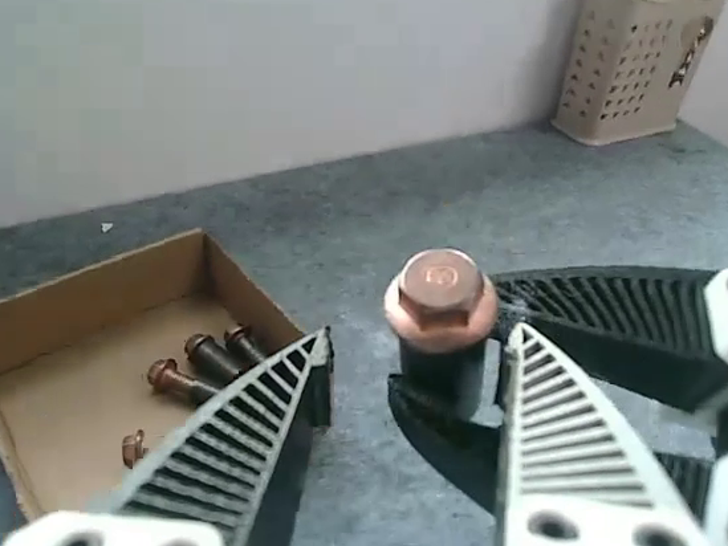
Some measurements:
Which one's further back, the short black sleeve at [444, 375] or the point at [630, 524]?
The short black sleeve at [444, 375]

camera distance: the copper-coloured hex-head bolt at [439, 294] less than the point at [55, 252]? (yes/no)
Yes

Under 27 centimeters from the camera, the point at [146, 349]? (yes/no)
No

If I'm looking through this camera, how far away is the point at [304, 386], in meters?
0.115 meters

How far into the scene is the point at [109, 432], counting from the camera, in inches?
12.9 inches

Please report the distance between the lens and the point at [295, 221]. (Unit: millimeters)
493 millimeters

